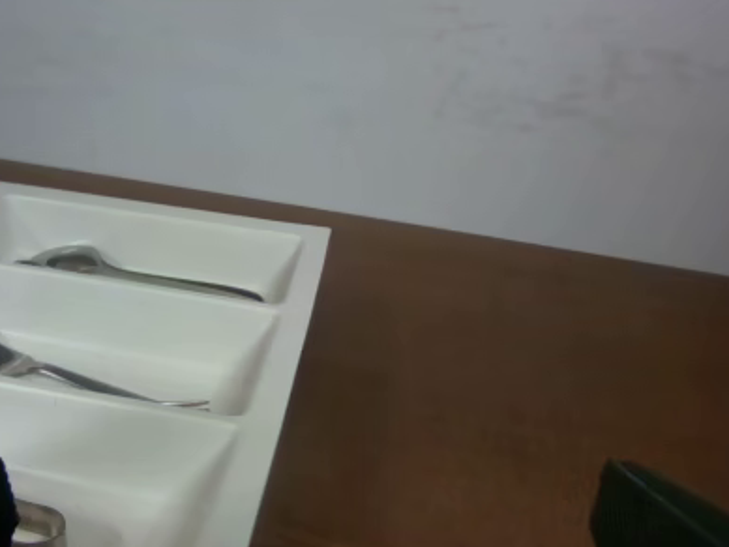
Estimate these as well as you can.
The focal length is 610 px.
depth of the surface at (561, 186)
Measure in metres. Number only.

0.605

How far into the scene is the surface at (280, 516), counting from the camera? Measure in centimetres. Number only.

29.7

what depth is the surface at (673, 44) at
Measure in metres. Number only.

0.541

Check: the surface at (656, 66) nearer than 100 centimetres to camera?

yes

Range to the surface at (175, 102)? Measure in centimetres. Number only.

59.8

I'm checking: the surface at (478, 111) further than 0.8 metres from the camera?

no

